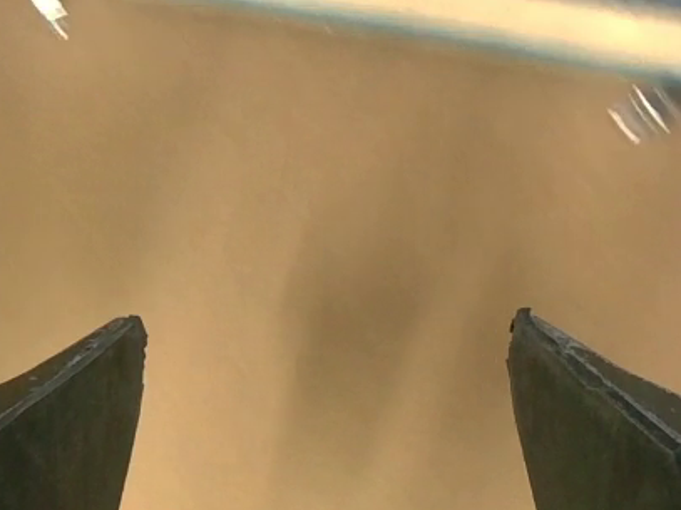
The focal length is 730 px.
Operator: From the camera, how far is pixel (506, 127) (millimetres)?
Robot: around 221 millimetres
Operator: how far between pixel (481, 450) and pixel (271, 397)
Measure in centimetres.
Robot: around 6.7 centimetres
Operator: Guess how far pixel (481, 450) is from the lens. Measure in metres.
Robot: around 0.225 metres
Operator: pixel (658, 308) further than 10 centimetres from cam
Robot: yes
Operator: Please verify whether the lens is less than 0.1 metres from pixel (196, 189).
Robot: no
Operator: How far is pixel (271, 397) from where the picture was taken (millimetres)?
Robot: around 230 millimetres
